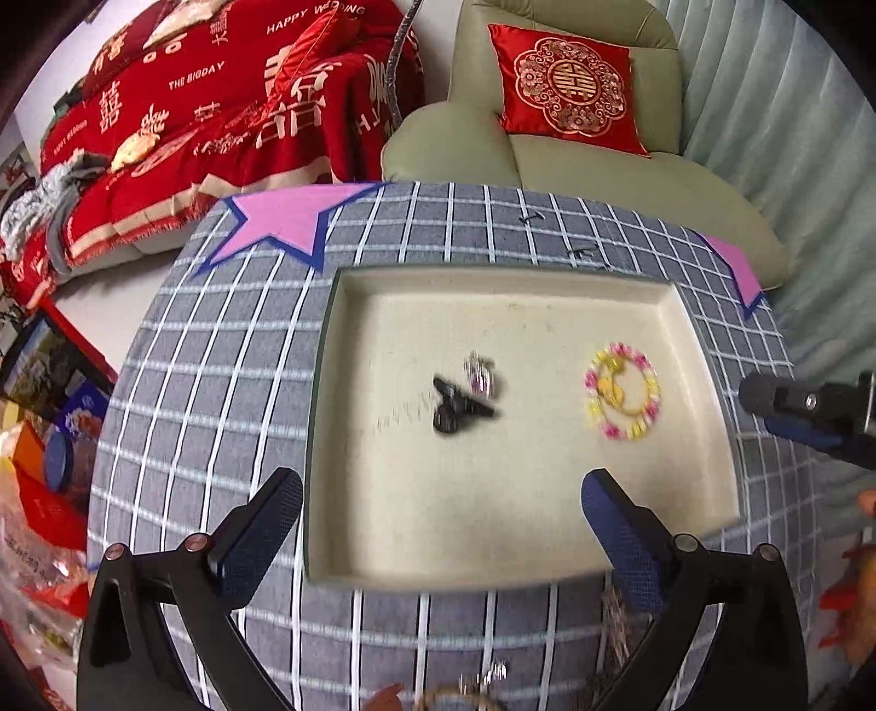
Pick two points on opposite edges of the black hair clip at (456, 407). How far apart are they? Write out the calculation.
True size ≈ 2.8 cm
Opposite edges: (441, 433), (465, 394)
Apparent size = sqrt((465 - 441)^2 + (433 - 394)^2) = 46 px
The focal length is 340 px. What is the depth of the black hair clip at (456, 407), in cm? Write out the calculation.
Depth = focal length * true size / apparent size = 340 * 2.8 / 46 = 20.7 cm
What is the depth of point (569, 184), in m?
0.538
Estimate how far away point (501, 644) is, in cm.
15.3
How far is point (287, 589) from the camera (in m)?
0.162
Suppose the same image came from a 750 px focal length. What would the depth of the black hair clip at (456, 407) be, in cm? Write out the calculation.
Depth = focal length * true size / apparent size = 750 * 2.8 / 46 = 45.7 cm
